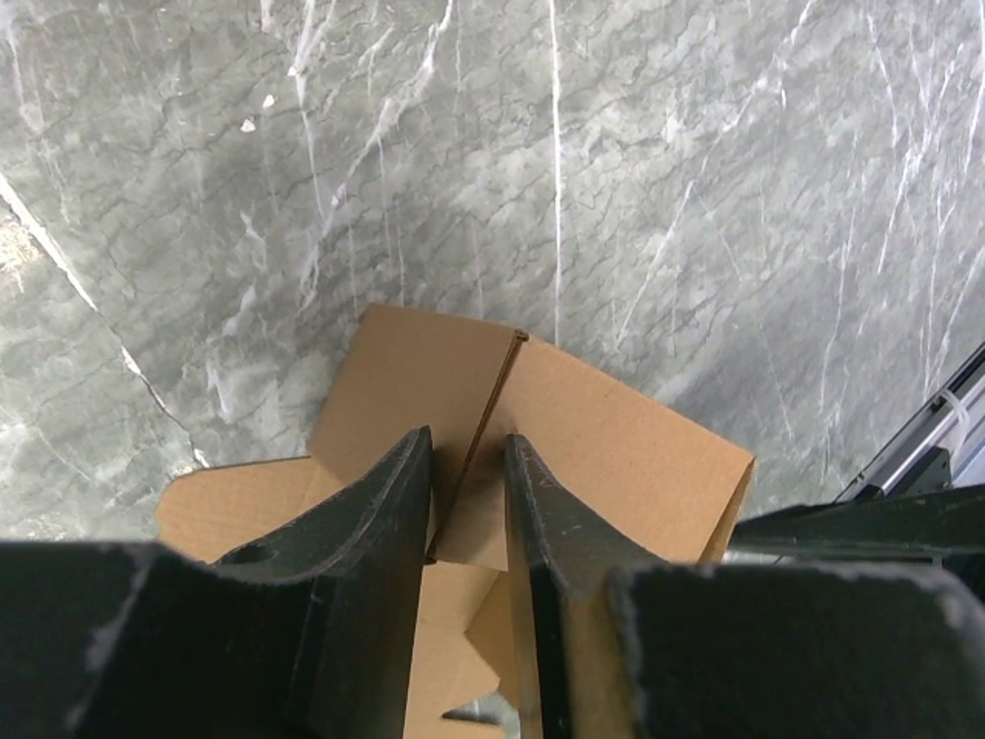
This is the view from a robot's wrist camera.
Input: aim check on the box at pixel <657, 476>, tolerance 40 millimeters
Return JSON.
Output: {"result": false}
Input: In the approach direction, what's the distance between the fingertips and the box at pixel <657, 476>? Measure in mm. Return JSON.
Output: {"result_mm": 11}
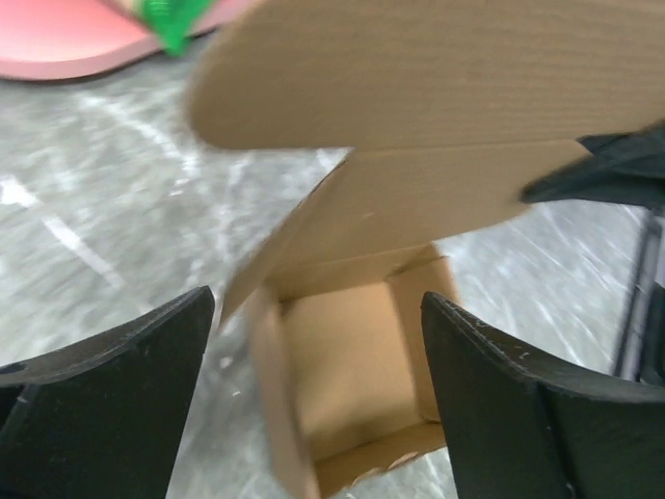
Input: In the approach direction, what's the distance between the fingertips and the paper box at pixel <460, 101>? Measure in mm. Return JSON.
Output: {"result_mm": 17}
